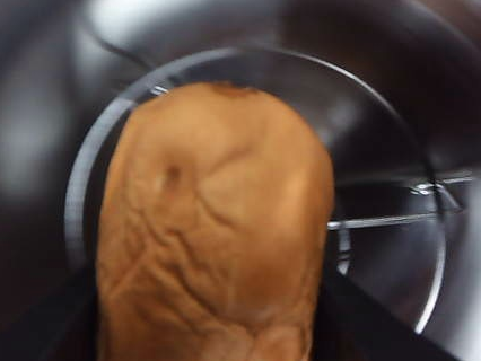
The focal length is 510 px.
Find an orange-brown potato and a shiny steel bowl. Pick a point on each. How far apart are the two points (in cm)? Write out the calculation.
Orange-brown potato: pixel (212, 249), depth ≈ 8.9 cm
Shiny steel bowl: pixel (463, 210), depth ≈ 15.5 cm
Gap in the image plane ≈ 7.8 cm
Depth gap = 15.5 − 8.9 = 6.6 cm
Straight-line distance = √(gap in the image plane² + depth gap²) = √(7.8² + 6.6²) = 10.2 cm
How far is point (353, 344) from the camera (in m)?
0.079
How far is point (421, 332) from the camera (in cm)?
15.2
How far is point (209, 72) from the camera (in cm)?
15.8
